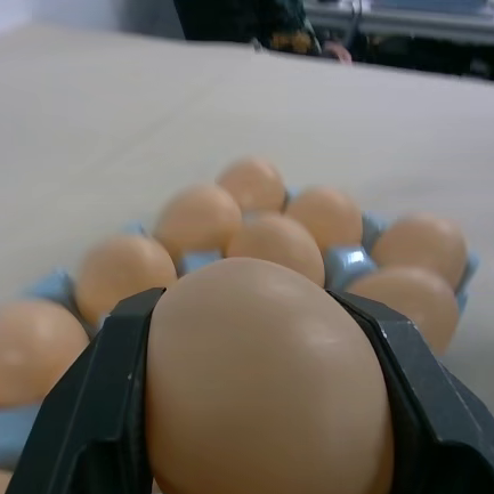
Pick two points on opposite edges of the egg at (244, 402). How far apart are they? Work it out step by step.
Real size ≈ 3.6 cm
Edges: (146, 402), (387, 402)
Size in the image = 387 − 146 = 241 px
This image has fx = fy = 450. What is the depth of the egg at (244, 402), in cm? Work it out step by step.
Depth = focal length × real size / size in the image = 450 × 3.6 / 241 = 6.7 cm
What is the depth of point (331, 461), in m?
0.061
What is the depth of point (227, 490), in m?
0.063
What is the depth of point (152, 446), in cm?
6.8
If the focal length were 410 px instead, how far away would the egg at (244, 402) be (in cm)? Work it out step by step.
Depth = focal length × real size / size in the image = 410 × 3.6 / 241 = 6.1 cm
